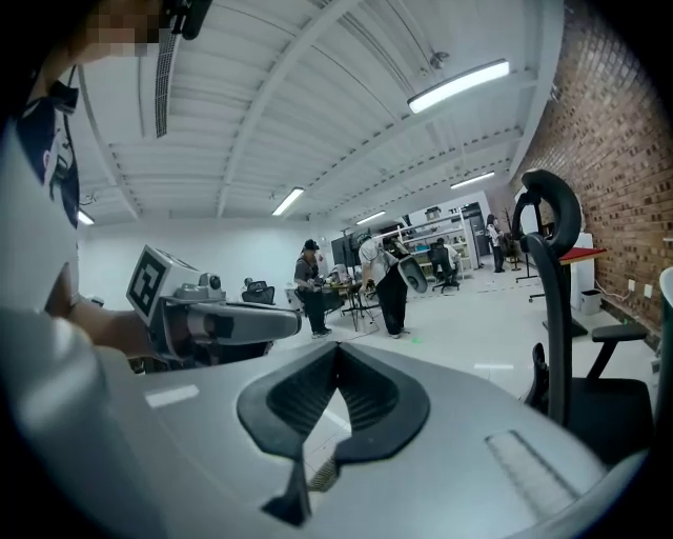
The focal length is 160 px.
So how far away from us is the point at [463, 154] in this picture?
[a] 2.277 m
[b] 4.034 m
[a] 2.277 m
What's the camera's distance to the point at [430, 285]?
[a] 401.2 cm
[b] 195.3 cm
[a] 401.2 cm
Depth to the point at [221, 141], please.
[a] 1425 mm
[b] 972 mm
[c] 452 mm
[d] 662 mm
[a] 1425 mm
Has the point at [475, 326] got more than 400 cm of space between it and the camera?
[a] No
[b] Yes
[a] No
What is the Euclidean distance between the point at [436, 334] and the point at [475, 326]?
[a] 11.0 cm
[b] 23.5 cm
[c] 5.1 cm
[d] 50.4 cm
[d] 50.4 cm
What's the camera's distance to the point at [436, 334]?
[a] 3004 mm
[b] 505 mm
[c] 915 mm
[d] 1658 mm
[d] 1658 mm
